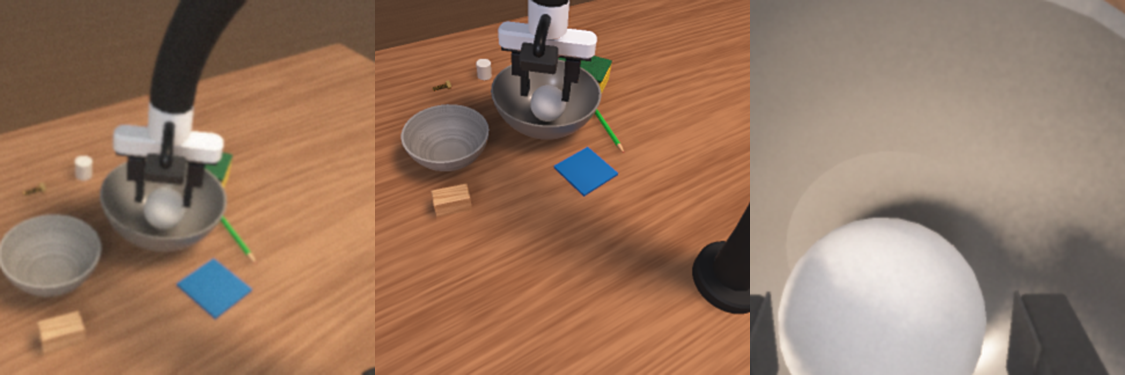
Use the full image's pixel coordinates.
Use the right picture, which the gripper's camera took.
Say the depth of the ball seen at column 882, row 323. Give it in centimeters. 12.0
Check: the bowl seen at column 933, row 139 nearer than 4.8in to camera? no
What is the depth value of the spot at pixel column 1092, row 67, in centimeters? 11.7
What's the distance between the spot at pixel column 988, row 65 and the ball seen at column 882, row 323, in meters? 0.065
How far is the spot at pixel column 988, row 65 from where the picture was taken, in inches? 5.2
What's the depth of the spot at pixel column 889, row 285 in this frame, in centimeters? 12.3
